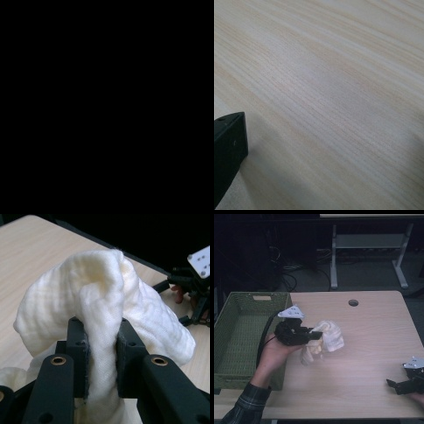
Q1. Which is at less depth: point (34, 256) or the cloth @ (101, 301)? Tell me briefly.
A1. It looks like the cloth @ (101, 301) is nearer.

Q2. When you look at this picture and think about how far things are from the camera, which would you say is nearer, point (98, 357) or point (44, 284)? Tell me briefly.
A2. Point (98, 357) is nearer.

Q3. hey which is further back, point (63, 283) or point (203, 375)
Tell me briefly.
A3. Point (203, 375), I'd say.

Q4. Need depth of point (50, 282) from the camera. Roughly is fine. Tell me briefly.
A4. Looks like 120 mm.

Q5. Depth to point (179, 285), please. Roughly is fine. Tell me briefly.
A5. Approximately 425 mm.

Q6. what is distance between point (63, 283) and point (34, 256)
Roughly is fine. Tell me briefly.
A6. About 375 mm, straight-line.

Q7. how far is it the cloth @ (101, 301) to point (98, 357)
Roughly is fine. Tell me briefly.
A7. 26 mm

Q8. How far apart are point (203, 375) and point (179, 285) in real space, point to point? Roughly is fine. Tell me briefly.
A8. Best guess: 186 mm.

